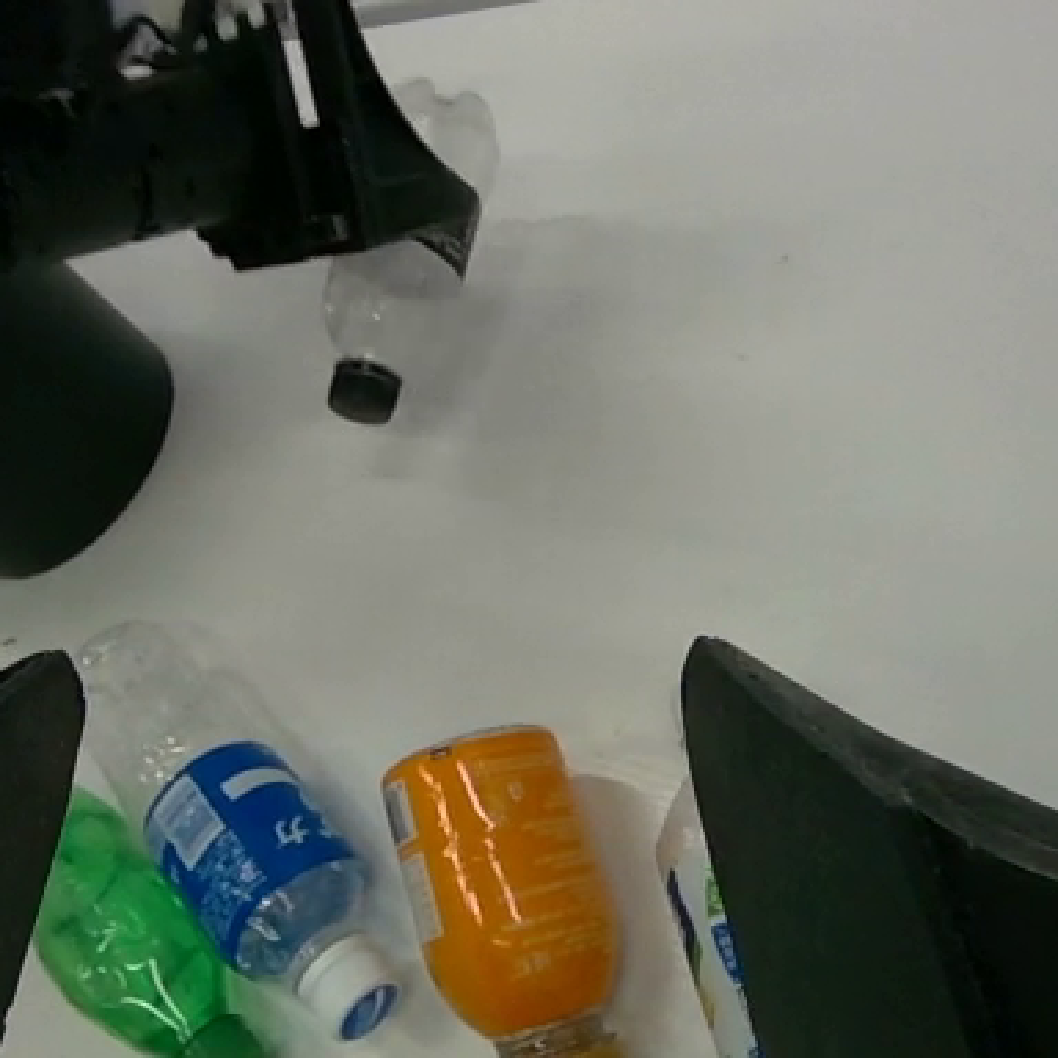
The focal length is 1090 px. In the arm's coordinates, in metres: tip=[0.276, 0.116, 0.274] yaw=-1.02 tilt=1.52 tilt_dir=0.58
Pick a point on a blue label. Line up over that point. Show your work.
Blue label: at (232, 833)
Spot straight below the gripper: (816, 1016)
Gap right in the picture ≈ -0.179 m
Gap up in the picture ≈ 0.071 m
Picture right, in the arm's axes = (cos(yaw), sin(yaw)) = (cos(-1.02), sin(-1.02)) = (0.523, -0.852)
Picture up, in the arm's axes = (-sin(yaw), cos(yaw)) = (0.852, 0.523)
Move = gap right · picture right + gap up · picture up = -0.179 · (0.523, -0.852) + 0.071 · (0.852, 0.523) = (-0.033, 0.190) m
New position = tip + move = (0.276, 0.116) + (-0.033, 0.190) = (0.243, 0.306) m
Length of the move = √((-0.033)² + 0.190²) = 0.193 m
Lined up before moving (within 0.02 m)? 0.193 ≥ 0.02, so no
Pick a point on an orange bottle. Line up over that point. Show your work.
Orange bottle: at (508, 891)
Spot straight below the gripper: (816, 1016)
Gap right in the picture ≈ -0.071 m
Gap up in the picture ≈ 0.033 m
Picture right, in the arm's axes = (cos(yaw), sin(yaw)) = (cos(-1.02), sin(-1.02)) = (0.523, -0.852)
Picture up, in the arm's axes = (-sin(yaw), cos(yaw)) = (0.852, 0.523)
Move = gap right · picture right + gap up · picture up = -0.071 · (0.523, -0.852) + 0.033 · (0.852, 0.523) = (-0.009, 0.078) m
New position = tip + move = (0.276, 0.116) + (-0.009, 0.078) = (0.267, 0.194) m
Length of the move = √((-0.009)² + 0.078²) = 0.079 m
Lined up before moving (within 0.02 m)? 0.079 ≥ 0.02, so no
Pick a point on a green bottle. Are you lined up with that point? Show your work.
Green bottle: at (122, 946)
Spot straight below the gripper: (816, 1016)
Gap right in the picture ≈ -0.246 m
Gap up in the picture ≈ 0.046 m
Picture right, in the arm's axes = (cos(yaw), sin(yaw)) = (cos(-1.02), sin(-1.02)) = (0.523, -0.852)
Picture up, in the arm's axes = (-sin(yaw), cos(yaw)) = (0.852, 0.523)
Move = gap right · picture right + gap up · picture up = -0.246 · (0.523, -0.852) + 0.046 · (0.852, 0.523) = (-0.089, 0.234) m
New position = tip + move = (0.276, 0.116) + (-0.089, 0.234) = (0.187, 0.350) m
Length of the move = √((-0.089)² + 0.234²) = 0.250 m
Lined up (within 0.02 m)? 0.250 ≥ 0.02, so no
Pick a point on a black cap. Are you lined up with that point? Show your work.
Black cap: at (362, 392)
Spot straight below the gripper: (816, 1016)
Gap right in the picture ≈ -0.123 m
Gap up in the picture ≈ 0.255 m
Picture right, in the arm's axes = (cos(yaw), sin(yaw)) = (cos(-1.02), sin(-1.02)) = (0.523, -0.852)
Picture up, in the arm's axes = (-sin(yaw), cos(yaw)) = (0.852, 0.523)
Move = gap right · picture right + gap up · picture up = -0.123 · (0.523, -0.852) + 0.255 · (0.852, 0.523) = (0.153, 0.238) m
New position = tip + move = (0.276, 0.116) + (0.153, 0.238) = (0.429, 0.354) m
Length of the move = √(0.153² + 0.238²) = 0.283 m
Lined up (within 0.02 m)? 0.283 ≥ 0.02, so no
